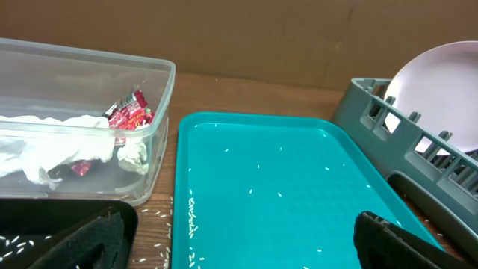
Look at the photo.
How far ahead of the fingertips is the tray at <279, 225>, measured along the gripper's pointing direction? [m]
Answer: 0.136 metres in the pointing direction.
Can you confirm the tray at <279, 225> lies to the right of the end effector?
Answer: Yes
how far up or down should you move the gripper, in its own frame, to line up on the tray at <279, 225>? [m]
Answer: Looks like 0.145 metres down.
